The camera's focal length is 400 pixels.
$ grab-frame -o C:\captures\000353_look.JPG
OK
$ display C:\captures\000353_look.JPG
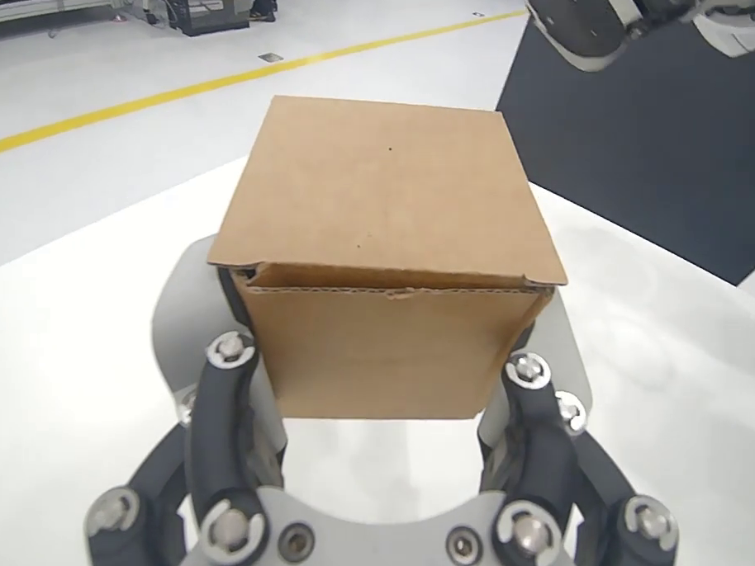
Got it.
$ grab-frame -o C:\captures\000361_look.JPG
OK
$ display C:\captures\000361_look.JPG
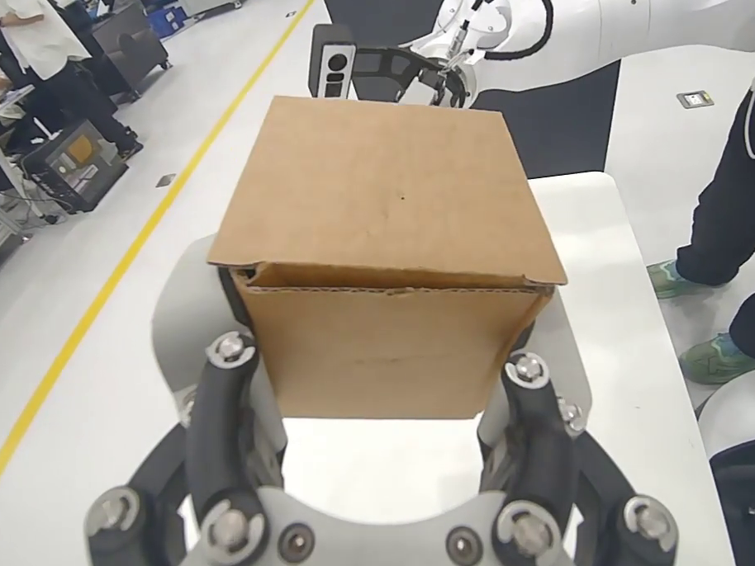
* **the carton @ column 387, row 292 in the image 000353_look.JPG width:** 8 cm
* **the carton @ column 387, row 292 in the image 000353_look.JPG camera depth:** 9 cm
